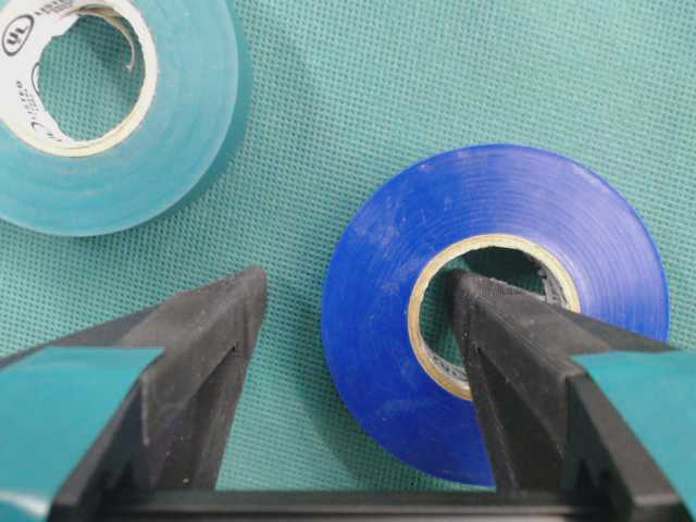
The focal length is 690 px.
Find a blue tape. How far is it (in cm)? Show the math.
Position in the image: (112, 190)
Edges: (26, 227), (240, 31)
Size in the image = √((240 - 26)² + (227 - 31)²) = 290 px
True size ≈ 6.3 cm
Distance from the camera = focal length × true size / size in the image = 690 × 6.3 / 290 = 15.0 cm
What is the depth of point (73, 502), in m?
0.070
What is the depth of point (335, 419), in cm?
17.1
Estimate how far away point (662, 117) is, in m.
0.161
